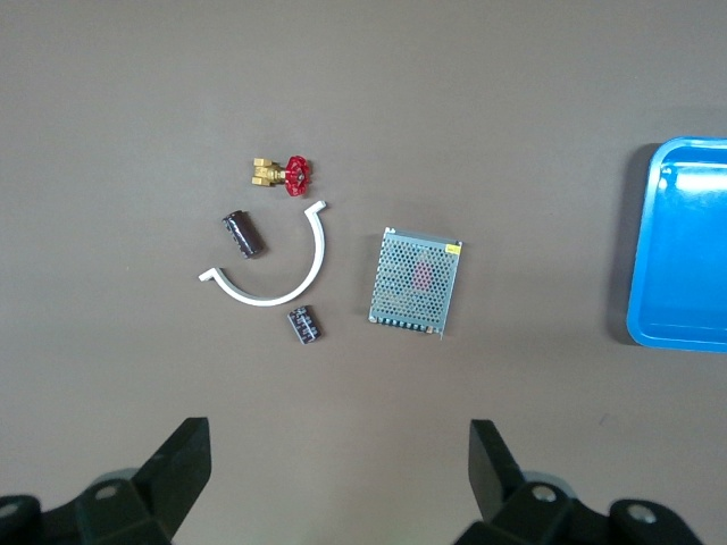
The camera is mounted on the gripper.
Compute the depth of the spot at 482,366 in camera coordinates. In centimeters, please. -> Looks like 61 cm.
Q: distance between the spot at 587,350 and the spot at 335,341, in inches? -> 14 in or so.
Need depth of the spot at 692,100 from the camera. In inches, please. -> Somewhere near 22 in.
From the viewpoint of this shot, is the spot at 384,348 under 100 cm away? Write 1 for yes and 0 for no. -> 1
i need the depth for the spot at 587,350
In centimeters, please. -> Around 60 cm.
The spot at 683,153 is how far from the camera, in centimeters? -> The spot at 683,153 sits about 54 cm away.
